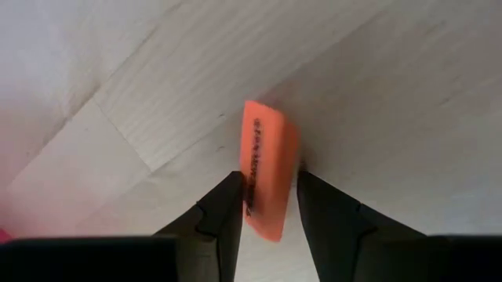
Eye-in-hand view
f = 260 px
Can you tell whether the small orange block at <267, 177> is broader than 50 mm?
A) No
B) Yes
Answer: A
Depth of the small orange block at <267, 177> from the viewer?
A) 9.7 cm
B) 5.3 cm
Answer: A
